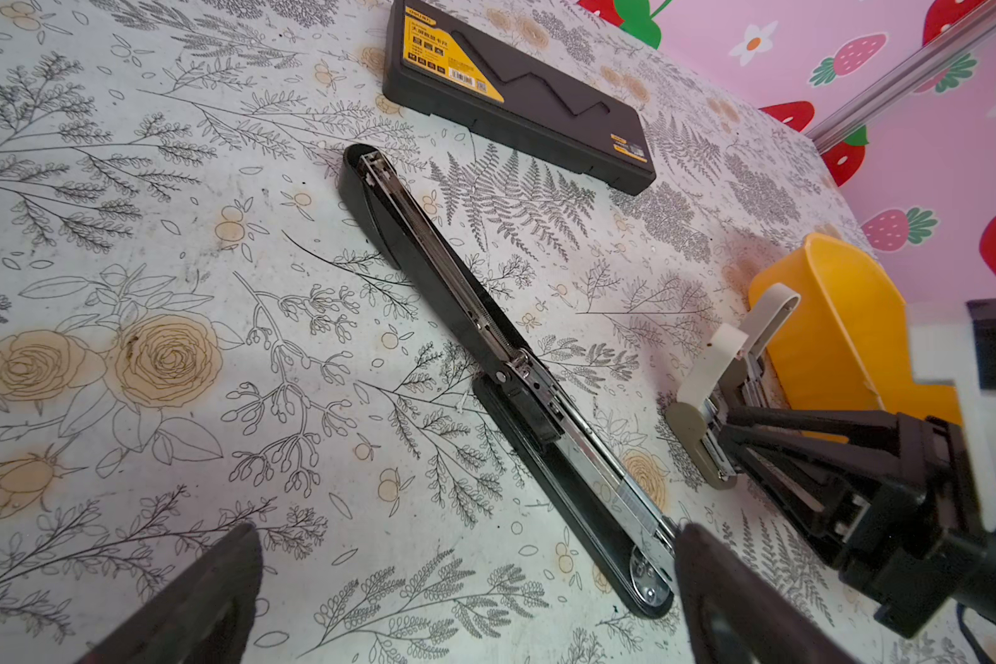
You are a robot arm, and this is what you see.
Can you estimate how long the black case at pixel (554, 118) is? Approximately 24.8cm.
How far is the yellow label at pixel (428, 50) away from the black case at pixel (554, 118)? It's about 11.2cm.
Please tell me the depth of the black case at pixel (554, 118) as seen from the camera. The depth is 34.8cm.
